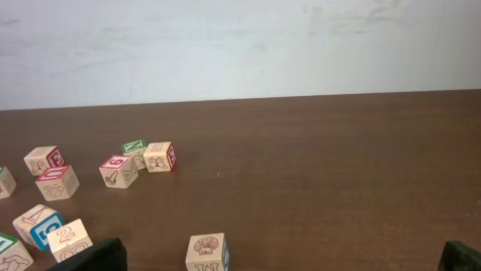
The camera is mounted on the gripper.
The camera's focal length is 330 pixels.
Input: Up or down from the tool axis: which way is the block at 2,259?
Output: You'd move down.
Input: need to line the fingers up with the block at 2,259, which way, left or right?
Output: Left, as far as I can tell.
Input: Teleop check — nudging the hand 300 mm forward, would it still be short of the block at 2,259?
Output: nope
